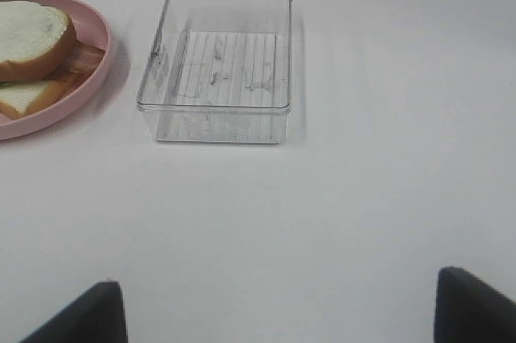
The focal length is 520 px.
how much to nudge the hand left or right for the sandwich at 13,56
[centimetres]

left by 22.7

Would the hand remain short of the sandwich at 13,56 following a 90cm forward move along its axis? Write 1 for yes and 0 for no.

0

From the gripper's perspective, how far above or below its aim is the sandwich at 13,56 (centimetres)?

up by 0.3

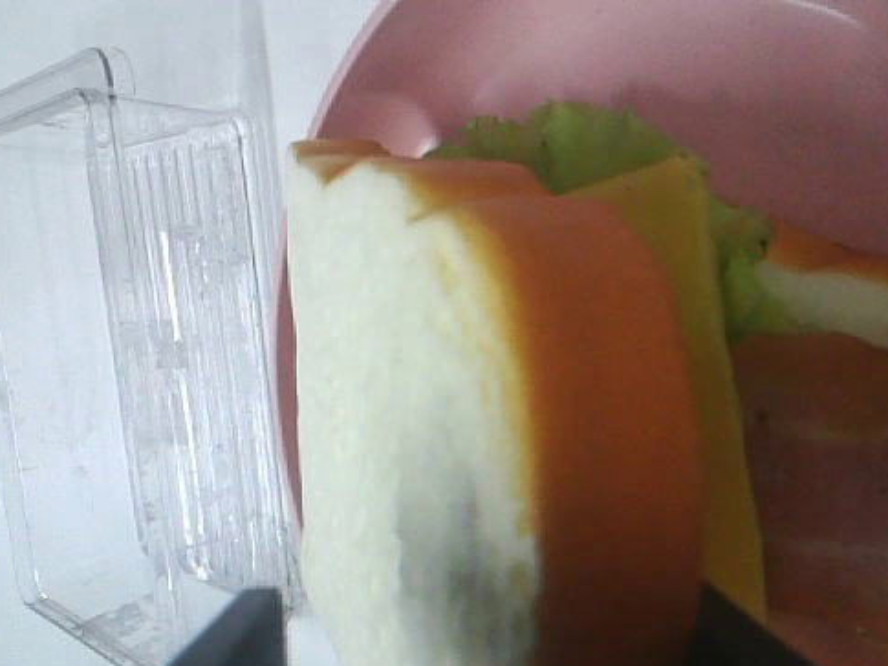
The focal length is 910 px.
how much to nudge the hand left or right for the plate at 863,119
[centimetres]

right by 6.9

Would the hand remain short of the plate at 863,119 following a 8cm forward move along its axis? Write 1 for yes and 0 for no.

0

From the gripper's perspective, how far above or below its aim is the plate at 863,119 (centimetres)?

up by 6.2

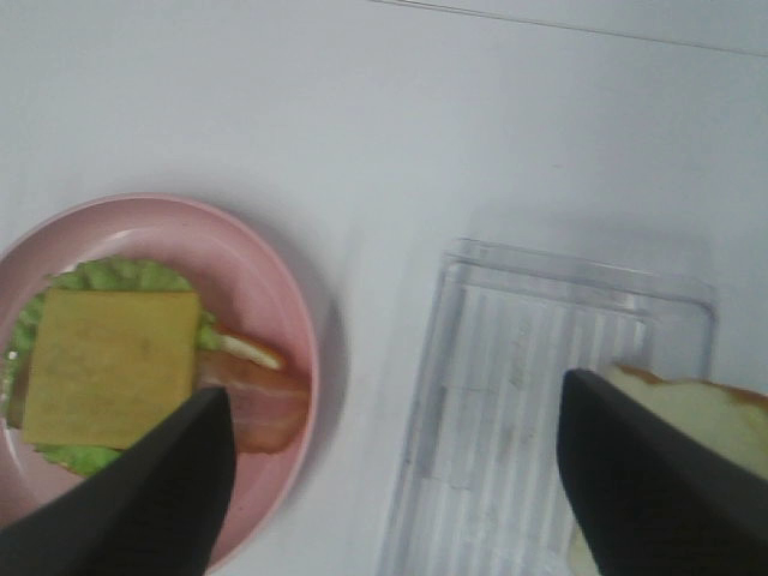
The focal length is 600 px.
how much to nudge the hand left or right for the plate at 238,275
[centimetres]

left by 7.8

Would the hand remain short of the plate at 238,275 following a 10cm forward move along its axis? Write 1 for yes and 0 for no.

1

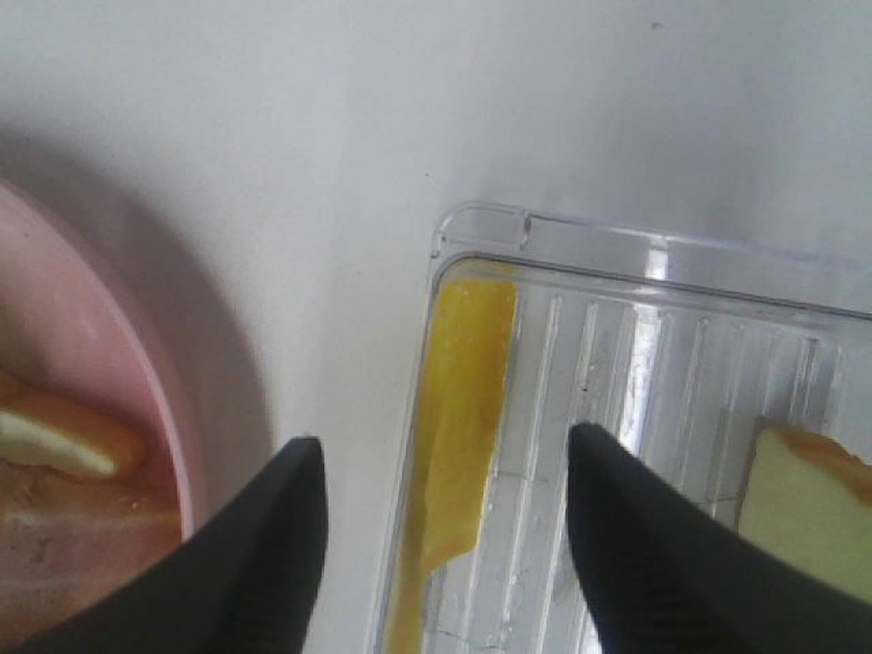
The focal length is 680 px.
how much to nudge the hand left or right for the plate at 76,334
[centimetres]

left by 9.8

Would the hand remain short of the plate at 76,334 following a 3.6cm forward move along its axis? Write 1 for yes and 0 for no.

1

